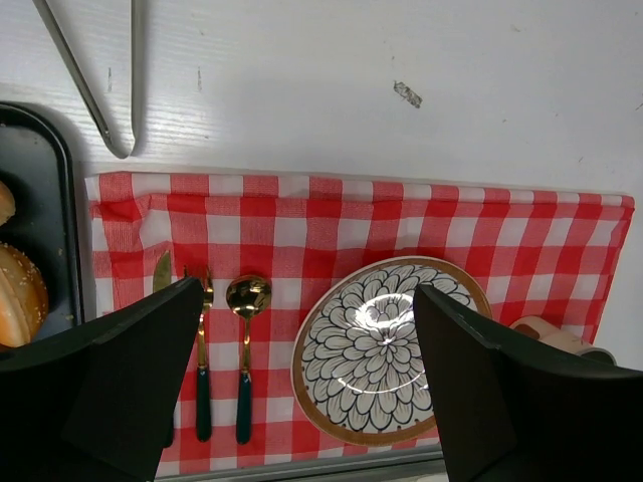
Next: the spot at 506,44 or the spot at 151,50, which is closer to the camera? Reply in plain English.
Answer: The spot at 151,50, it seems.
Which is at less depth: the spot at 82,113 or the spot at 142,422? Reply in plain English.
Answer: Closer: the spot at 142,422
